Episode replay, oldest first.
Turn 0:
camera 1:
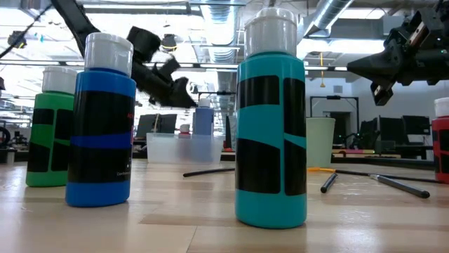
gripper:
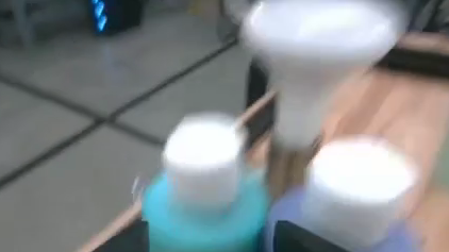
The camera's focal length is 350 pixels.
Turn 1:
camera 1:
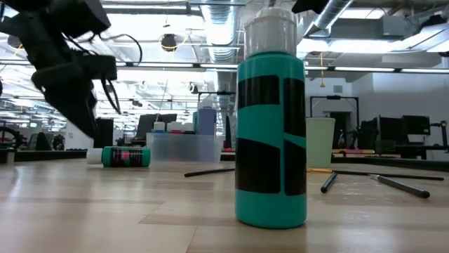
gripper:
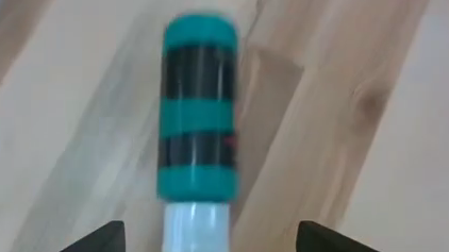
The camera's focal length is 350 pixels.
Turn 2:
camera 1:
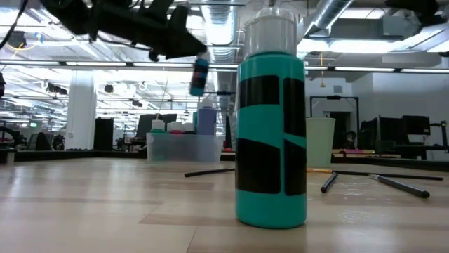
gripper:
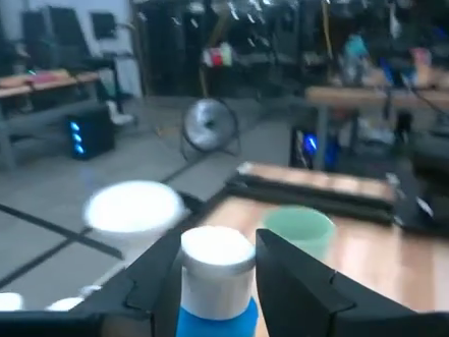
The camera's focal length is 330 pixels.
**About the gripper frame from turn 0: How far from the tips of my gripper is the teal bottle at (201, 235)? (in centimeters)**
1.2

